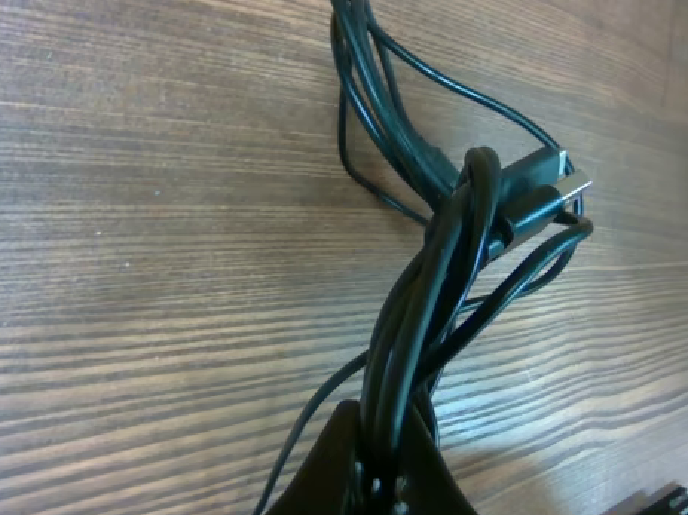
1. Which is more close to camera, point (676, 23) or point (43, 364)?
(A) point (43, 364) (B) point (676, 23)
A
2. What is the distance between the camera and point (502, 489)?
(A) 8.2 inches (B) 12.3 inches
B
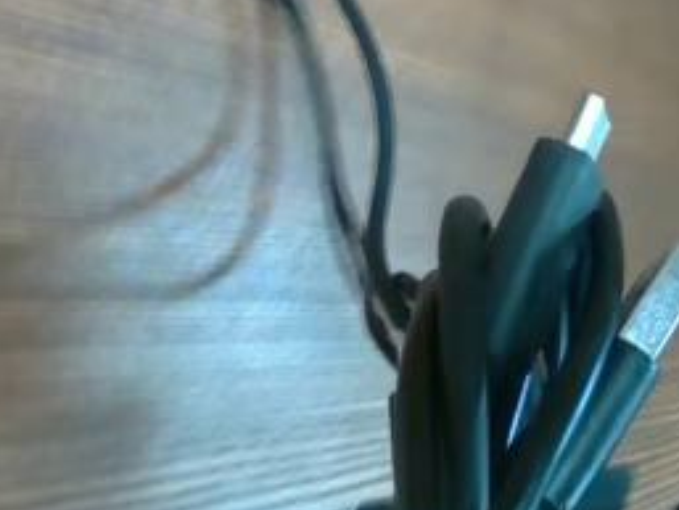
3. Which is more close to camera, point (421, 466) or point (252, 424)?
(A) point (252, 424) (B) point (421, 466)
B
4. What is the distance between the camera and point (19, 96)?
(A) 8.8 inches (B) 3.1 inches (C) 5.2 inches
A
